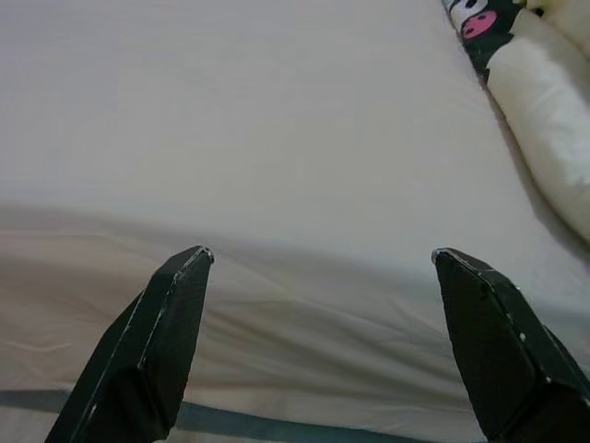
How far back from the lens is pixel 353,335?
24 centimetres

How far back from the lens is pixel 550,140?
31 centimetres

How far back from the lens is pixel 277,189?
25 centimetres

